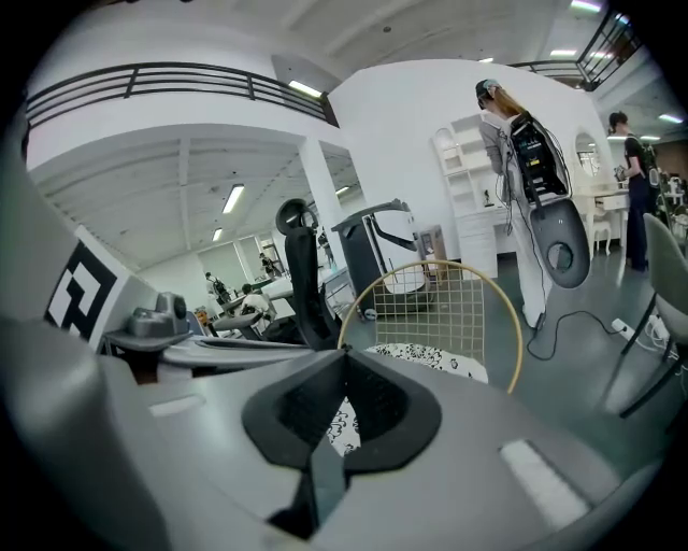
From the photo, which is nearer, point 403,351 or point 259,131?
point 403,351

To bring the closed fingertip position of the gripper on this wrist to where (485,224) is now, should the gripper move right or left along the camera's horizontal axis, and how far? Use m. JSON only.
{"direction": "right", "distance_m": 1.386}

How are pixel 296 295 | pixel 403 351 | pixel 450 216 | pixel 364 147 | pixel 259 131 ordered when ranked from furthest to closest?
pixel 364 147
pixel 450 216
pixel 259 131
pixel 296 295
pixel 403 351

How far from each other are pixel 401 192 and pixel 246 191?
3.07 meters

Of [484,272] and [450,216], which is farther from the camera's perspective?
[450,216]

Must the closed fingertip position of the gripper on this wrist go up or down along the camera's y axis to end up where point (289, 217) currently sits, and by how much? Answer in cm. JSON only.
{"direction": "up", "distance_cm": 29.5}

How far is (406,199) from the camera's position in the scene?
83.76 inches

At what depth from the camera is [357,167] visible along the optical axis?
7.996 ft

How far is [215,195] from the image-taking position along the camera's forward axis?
2517mm

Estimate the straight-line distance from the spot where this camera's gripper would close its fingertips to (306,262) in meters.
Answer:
0.66

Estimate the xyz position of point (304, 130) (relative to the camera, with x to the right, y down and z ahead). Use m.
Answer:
(-0.572, -1.911, 1.744)

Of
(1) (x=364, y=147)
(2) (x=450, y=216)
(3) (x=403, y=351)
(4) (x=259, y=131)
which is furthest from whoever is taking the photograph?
(1) (x=364, y=147)

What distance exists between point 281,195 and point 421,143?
3.37 metres

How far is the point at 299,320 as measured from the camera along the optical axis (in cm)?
69.3

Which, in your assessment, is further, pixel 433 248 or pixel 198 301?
pixel 198 301

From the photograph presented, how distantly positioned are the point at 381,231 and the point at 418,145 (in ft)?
5.08

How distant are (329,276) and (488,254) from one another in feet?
5.87

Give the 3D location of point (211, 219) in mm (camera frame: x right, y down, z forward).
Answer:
(-3472, -1367, 3328)

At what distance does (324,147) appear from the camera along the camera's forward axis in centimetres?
217.2

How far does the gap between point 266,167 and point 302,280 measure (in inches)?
114.01

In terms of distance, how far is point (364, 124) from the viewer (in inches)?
80.28

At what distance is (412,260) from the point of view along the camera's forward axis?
1353mm

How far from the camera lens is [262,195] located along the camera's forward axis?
340.8 centimetres

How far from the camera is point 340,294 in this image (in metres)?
2.18

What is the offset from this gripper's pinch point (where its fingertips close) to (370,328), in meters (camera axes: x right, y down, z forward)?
(0.220, 0.466, 1.338)

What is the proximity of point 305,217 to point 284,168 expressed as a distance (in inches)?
107.61

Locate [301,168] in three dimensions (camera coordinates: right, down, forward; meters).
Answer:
(-0.921, -2.101, 2.891)
